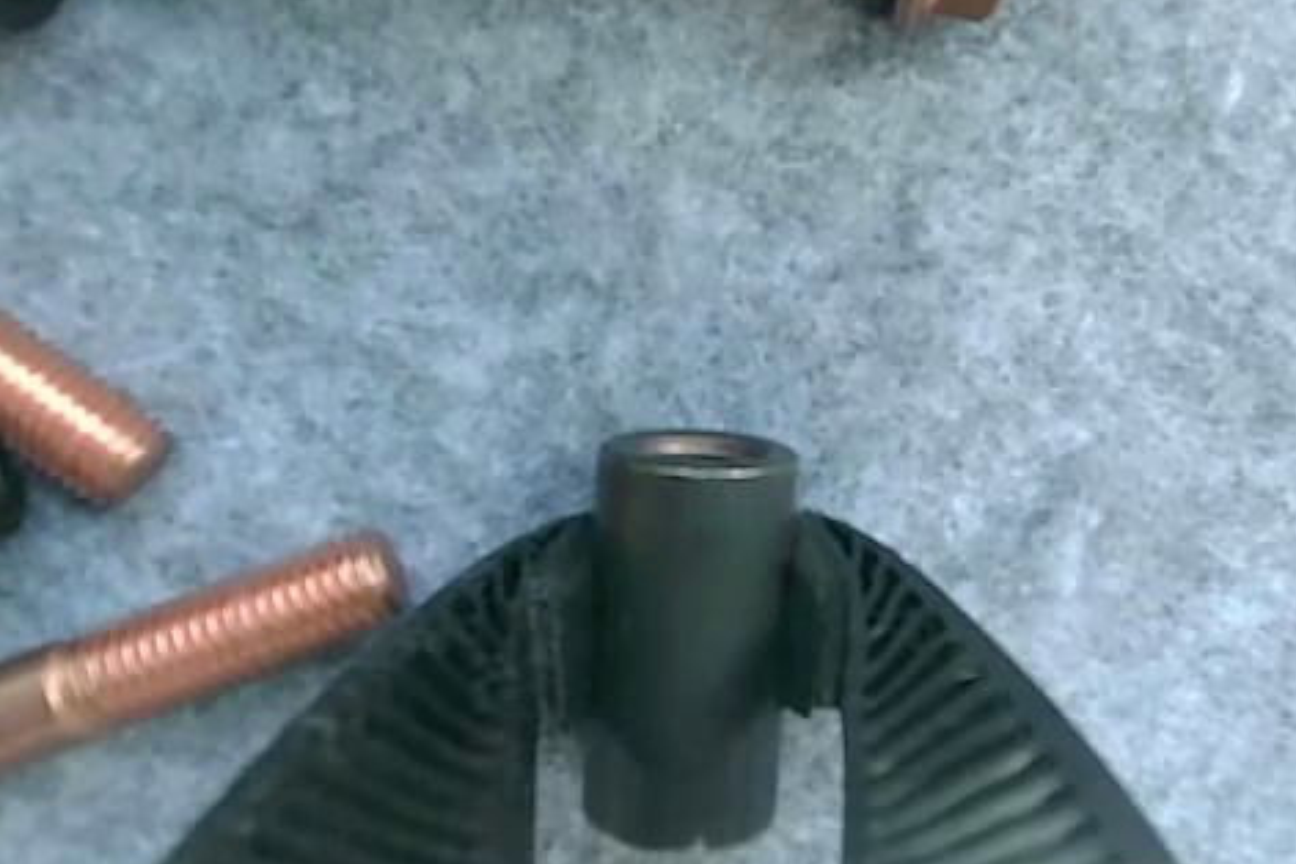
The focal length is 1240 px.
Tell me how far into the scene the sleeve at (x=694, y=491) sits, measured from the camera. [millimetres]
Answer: Approximately 111 mm.
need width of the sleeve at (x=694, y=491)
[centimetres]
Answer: Approximately 1.7 cm.
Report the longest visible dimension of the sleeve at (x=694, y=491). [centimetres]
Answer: Approximately 4.1 cm.
